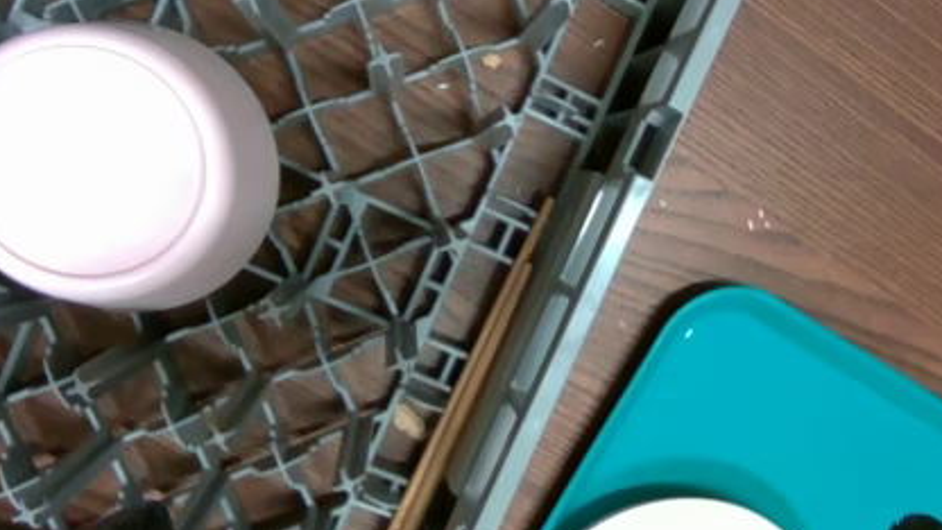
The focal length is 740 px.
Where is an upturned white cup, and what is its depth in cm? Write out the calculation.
Location: (105, 161)
Opposite edges: (107, 23), (107, 309)
Apparent size = 309 - 23 = 286 px
Real size ≈ 10.3 cm
Depth = focal length · real size / apparent size = 740 · 10.3 / 286 = 26.7 cm
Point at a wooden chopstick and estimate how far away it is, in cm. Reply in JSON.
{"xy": [454, 438], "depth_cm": 37.5}
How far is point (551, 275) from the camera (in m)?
0.335
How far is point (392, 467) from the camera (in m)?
0.379
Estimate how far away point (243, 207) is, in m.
0.286
